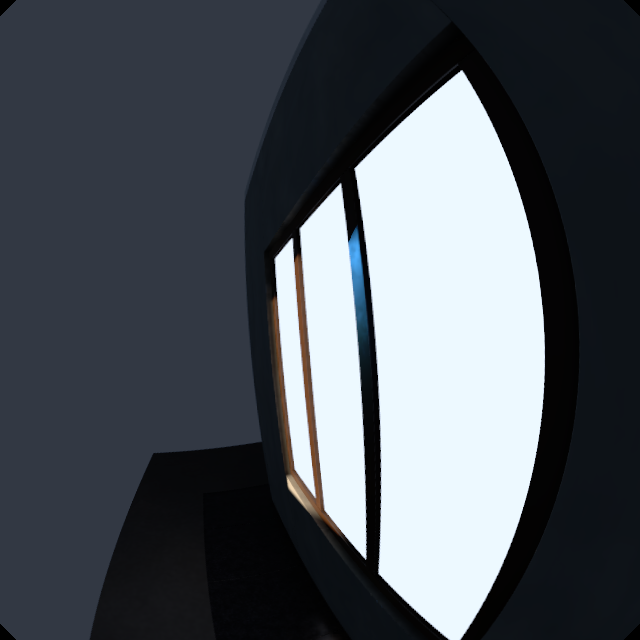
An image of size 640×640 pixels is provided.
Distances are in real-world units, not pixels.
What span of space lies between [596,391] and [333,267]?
65.6 cm

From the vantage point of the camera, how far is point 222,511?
1.828m

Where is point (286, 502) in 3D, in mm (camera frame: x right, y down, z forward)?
(-216, 1177, 1427)

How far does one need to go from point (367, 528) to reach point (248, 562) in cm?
140.6

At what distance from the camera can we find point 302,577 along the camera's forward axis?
3.646 ft

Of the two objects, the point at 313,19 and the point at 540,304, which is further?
the point at 313,19

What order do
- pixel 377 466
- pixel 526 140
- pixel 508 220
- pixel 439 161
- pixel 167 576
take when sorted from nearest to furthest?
pixel 526 140
pixel 508 220
pixel 439 161
pixel 377 466
pixel 167 576

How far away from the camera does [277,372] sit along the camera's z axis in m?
1.362

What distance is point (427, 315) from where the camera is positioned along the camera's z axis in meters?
0.412

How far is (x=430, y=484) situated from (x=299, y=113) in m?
1.156

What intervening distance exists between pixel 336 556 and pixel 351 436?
0.560 metres

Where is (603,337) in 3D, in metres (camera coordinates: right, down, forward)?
(0.242, 0.015, 0.133)

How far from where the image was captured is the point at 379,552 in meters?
0.539

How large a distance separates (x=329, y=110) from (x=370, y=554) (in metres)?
1.252

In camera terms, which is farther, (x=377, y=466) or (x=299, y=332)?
(x=299, y=332)

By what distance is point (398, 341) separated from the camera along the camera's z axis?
48.7cm

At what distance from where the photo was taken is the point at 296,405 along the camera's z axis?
115.6cm

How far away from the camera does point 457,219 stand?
0.333 m

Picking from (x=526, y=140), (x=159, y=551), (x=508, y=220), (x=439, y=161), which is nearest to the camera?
(x=526, y=140)

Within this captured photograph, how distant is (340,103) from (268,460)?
2187 millimetres

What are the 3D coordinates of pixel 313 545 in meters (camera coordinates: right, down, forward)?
(-0.032, 1.104, 0.973)

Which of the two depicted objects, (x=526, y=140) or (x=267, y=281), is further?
(x=267, y=281)

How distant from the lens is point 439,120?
12.45 inches
